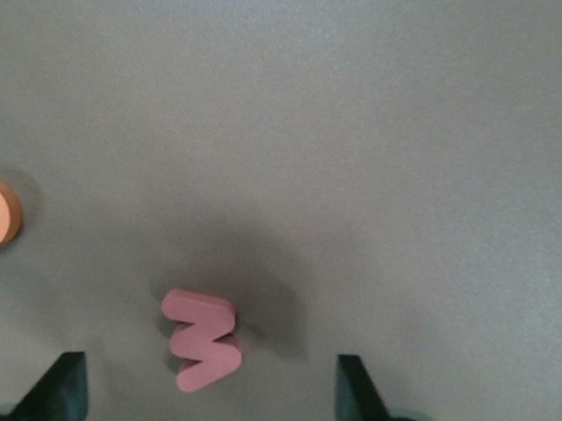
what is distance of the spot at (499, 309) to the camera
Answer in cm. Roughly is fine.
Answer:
~17 cm.
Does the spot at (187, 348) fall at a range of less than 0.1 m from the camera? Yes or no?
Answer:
No.
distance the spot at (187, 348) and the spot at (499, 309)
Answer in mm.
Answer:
~111 mm.
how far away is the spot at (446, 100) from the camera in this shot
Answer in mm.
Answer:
~159 mm.
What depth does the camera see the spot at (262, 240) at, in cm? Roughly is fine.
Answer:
~17 cm.
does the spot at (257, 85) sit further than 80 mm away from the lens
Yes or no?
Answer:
Yes.
